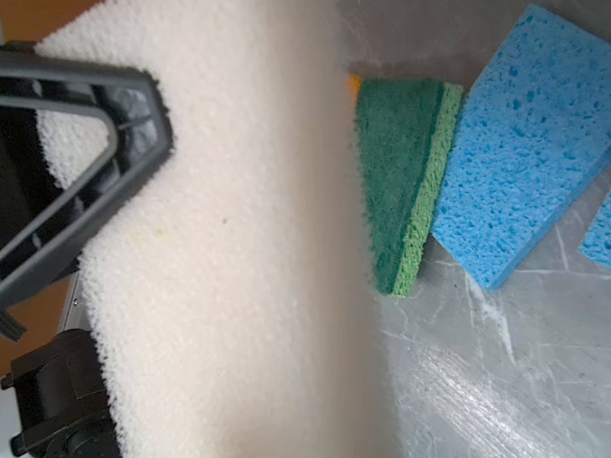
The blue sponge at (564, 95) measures 73 millimeters across.
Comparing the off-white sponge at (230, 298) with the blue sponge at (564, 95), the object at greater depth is the blue sponge.
